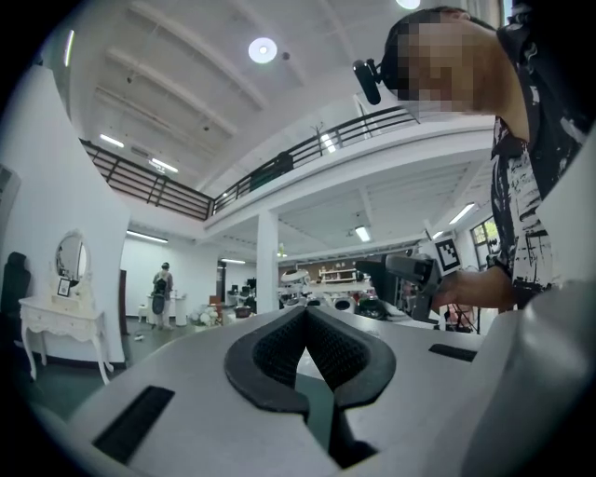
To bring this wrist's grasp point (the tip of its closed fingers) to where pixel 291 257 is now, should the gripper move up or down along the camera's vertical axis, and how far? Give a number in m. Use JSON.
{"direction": "down", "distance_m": 0.252}

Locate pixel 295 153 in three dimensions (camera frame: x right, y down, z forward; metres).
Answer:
(-0.142, -1.944, 2.954)

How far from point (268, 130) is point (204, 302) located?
6.25m

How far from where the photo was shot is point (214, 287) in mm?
4810

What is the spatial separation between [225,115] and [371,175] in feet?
18.42

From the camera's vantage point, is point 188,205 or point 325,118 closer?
point 188,205

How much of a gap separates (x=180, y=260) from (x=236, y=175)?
4.88 metres

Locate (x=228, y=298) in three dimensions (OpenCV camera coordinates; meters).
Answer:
(-4.287, 3.571, 7.344)

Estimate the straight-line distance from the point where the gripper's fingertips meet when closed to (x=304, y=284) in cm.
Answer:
204.5

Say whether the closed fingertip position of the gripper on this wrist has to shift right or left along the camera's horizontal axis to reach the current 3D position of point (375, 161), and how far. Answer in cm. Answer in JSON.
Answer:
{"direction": "right", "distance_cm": 98.9}

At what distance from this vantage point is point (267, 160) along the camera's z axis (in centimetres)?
607.4

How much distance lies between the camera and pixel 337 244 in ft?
19.04

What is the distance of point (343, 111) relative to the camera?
3846 millimetres

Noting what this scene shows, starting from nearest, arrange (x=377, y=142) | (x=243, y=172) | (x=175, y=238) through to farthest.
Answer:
(x=377, y=142) < (x=175, y=238) < (x=243, y=172)

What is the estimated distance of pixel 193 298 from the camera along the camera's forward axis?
401.8 centimetres

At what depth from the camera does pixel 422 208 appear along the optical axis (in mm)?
2970

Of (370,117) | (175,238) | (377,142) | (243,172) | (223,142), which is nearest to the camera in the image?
(377,142)

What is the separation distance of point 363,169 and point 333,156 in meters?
0.48

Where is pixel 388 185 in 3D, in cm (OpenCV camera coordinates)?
(160.2, -95.9, 227.9)

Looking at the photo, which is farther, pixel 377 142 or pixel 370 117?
pixel 370 117

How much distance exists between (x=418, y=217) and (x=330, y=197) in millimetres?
3048

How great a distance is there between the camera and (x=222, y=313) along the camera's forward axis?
170.00 inches

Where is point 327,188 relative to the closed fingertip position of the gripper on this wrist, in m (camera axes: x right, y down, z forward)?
(0.360, -0.764, 1.847)

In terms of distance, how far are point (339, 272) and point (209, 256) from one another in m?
6.14

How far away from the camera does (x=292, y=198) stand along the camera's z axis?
2.19 meters

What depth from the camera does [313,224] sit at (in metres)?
3.87

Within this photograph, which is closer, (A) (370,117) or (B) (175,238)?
(A) (370,117)
